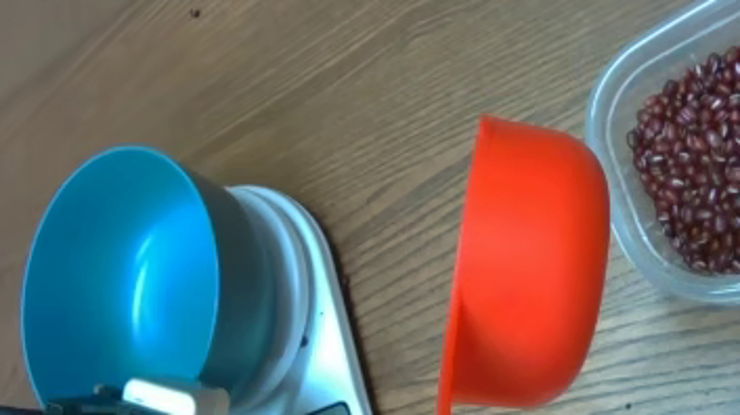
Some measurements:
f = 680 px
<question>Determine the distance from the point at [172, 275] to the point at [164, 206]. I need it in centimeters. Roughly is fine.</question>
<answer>5 cm</answer>
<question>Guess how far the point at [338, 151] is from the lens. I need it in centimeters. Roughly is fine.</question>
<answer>45 cm</answer>
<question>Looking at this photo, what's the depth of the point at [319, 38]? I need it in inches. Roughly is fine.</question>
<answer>19 in</answer>
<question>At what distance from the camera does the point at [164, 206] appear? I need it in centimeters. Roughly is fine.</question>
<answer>45 cm</answer>
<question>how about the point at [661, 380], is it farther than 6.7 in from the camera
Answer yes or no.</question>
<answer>Yes</answer>
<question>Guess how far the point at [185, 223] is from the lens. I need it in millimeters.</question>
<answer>447 mm</answer>
